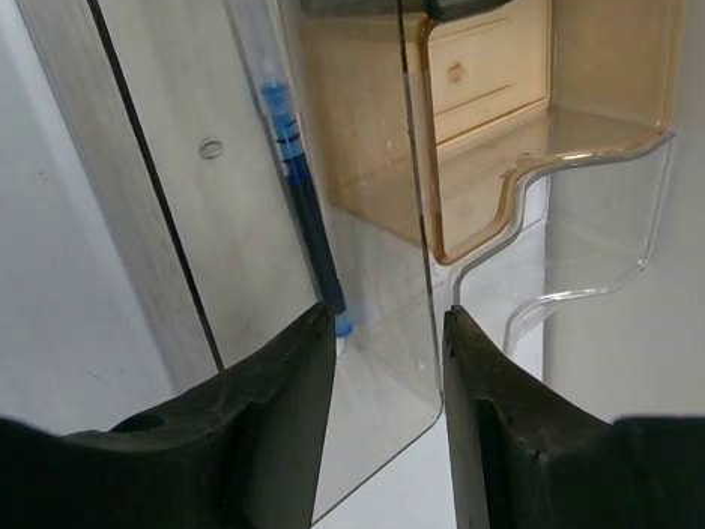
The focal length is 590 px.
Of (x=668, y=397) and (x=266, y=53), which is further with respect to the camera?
(x=668, y=397)

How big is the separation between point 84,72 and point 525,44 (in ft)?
0.67

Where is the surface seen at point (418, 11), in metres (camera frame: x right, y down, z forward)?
(0.017, -0.066, 0.151)

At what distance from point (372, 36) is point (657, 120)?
0.561 ft

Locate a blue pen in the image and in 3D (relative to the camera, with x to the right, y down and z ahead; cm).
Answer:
[299,208], at (-1.9, -2.1, 22.4)

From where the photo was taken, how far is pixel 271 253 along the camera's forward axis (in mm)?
228

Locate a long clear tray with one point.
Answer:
(367, 275)

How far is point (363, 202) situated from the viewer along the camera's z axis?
0.710 feet

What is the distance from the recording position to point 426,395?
23.2cm

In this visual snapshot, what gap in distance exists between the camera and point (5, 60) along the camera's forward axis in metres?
0.16

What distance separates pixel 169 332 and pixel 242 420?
0.14 metres

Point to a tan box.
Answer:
(517, 110)

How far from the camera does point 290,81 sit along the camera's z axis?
0.20 meters

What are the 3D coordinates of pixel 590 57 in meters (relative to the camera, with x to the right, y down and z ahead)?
(0.119, -0.103, 0.281)

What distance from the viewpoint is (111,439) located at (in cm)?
6.7

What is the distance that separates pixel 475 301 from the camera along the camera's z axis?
1.074ft

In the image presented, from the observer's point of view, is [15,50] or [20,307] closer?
[15,50]

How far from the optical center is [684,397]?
32.7 centimetres

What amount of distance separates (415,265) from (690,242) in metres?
0.17

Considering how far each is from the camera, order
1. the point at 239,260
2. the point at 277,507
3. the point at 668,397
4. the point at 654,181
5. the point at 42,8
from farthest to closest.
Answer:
the point at 668,397 → the point at 654,181 → the point at 239,260 → the point at 42,8 → the point at 277,507

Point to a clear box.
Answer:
[577, 278]
